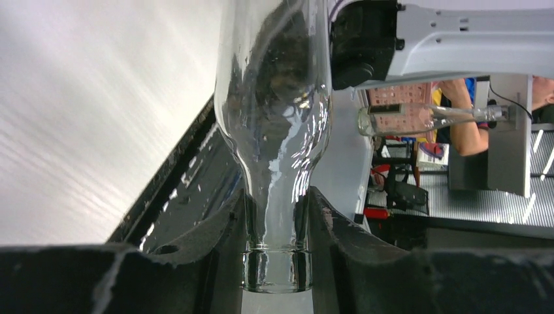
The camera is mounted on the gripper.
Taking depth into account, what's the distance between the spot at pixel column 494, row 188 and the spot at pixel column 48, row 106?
105.0 cm
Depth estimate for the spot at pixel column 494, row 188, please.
85.0 cm
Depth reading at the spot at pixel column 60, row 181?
16.6 cm
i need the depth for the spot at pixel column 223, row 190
29.0 cm
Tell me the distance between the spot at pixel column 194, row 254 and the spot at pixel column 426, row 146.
326.8 cm
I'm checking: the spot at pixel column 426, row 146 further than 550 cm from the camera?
No
